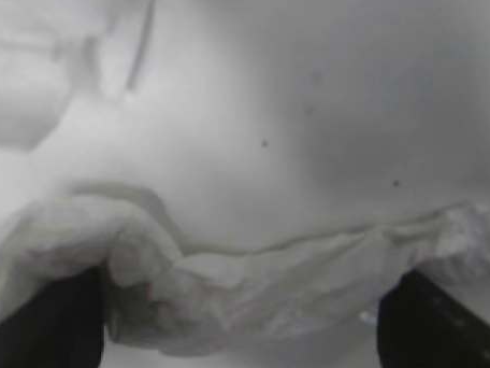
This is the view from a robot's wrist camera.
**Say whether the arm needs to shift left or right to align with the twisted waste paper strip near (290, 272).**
right

